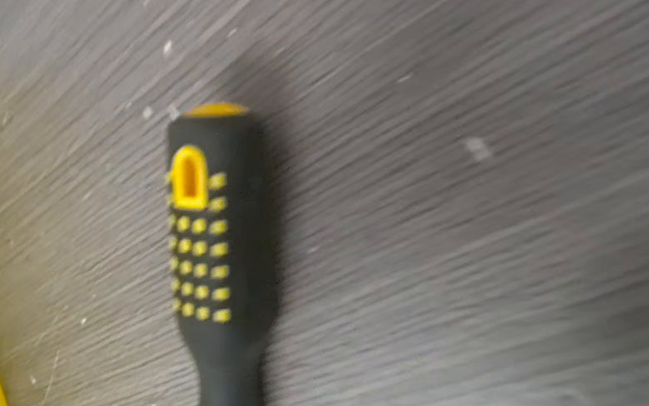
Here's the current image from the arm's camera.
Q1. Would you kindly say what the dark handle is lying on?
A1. A grey, streaked surface

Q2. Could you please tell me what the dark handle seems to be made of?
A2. Plastic or rubber

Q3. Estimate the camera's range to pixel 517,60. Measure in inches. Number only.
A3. 4.9

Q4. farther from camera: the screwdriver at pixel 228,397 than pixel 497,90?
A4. yes

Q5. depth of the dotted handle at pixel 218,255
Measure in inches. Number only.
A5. 5.6

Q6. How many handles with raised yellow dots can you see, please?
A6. One

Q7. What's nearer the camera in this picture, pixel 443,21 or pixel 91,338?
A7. pixel 443,21

